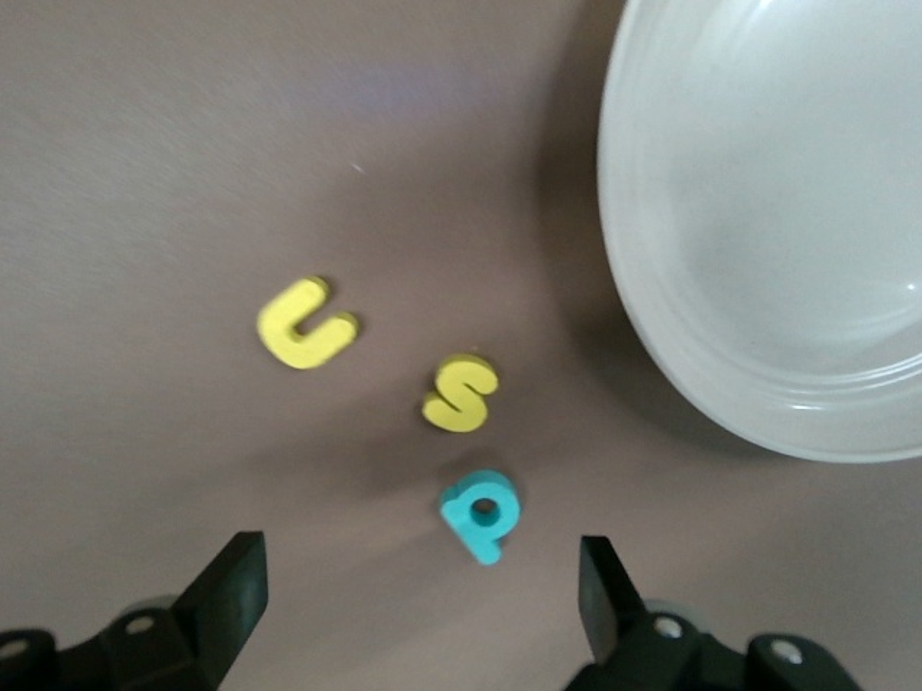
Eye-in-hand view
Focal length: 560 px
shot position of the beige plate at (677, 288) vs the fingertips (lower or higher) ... higher
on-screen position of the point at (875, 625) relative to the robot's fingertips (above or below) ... below
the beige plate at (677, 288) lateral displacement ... right: 8 centimetres
